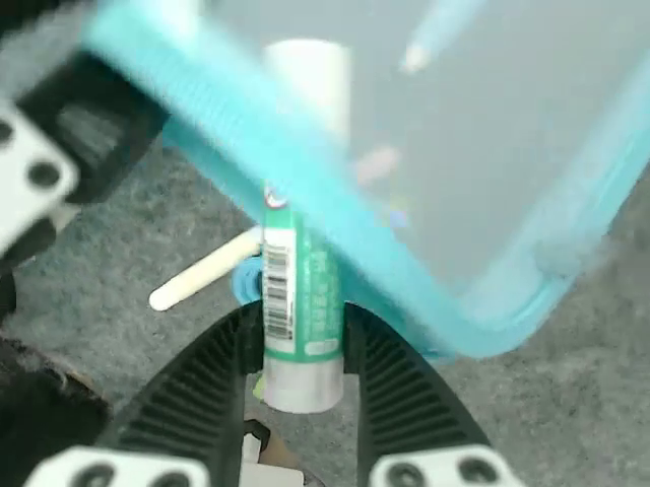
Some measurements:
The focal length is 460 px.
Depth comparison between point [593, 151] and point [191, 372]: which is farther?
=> point [593, 151]
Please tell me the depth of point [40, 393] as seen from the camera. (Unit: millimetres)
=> 247
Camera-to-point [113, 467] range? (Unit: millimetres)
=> 72
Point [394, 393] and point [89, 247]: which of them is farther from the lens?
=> point [89, 247]
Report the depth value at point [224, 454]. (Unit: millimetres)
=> 82
